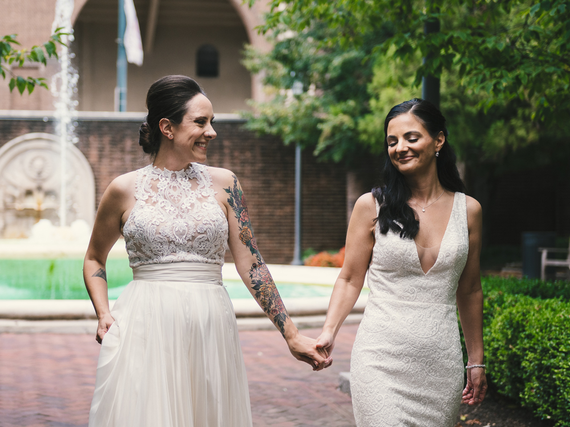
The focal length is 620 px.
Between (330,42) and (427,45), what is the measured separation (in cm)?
226

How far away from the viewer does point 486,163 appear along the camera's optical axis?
14.4 metres

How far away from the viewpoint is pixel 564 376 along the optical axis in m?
3.99

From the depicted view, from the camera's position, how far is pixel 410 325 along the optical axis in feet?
8.15

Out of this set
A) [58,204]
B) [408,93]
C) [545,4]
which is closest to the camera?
[545,4]

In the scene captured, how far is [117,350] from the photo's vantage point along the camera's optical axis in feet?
8.09

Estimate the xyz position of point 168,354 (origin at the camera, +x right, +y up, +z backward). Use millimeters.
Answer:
(-468, -569, -2481)

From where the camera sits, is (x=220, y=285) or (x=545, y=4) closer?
(x=220, y=285)

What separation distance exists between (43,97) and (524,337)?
19.0 meters

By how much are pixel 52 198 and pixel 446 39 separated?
14765 mm

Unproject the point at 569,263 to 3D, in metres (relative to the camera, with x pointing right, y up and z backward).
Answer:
(5.65, -0.99, -12.52)

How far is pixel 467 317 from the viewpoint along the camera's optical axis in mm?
2757

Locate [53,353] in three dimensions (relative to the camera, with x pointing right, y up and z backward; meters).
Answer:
(-2.56, -1.55, -6.80)

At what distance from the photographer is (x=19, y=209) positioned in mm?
17336

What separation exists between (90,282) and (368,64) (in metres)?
12.9

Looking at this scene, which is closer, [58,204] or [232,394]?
[232,394]

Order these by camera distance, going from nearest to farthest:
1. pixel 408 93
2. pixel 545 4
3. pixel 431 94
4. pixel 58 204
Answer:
pixel 545 4 → pixel 431 94 → pixel 408 93 → pixel 58 204

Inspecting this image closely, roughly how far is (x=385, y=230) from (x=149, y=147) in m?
1.10

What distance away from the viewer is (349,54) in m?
13.8

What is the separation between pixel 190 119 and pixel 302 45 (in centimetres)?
1288

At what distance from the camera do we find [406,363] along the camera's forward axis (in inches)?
97.5

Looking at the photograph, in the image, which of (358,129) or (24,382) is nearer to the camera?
(24,382)

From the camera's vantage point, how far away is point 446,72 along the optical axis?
10914mm
